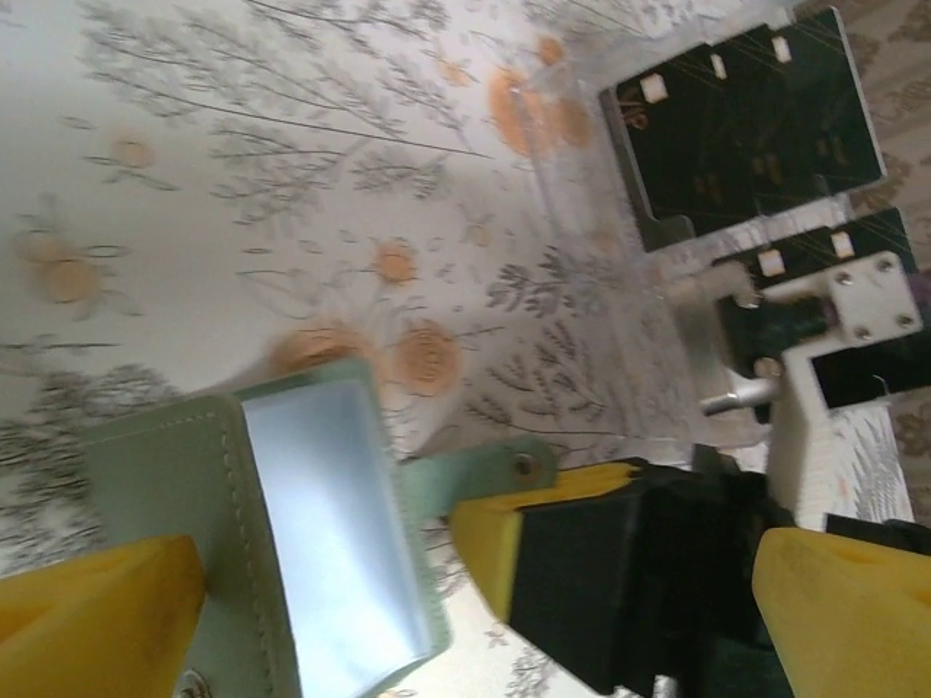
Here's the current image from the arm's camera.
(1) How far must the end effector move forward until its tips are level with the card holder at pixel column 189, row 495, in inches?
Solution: approx. 0.7 inches
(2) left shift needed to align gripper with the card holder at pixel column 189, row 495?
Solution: yes
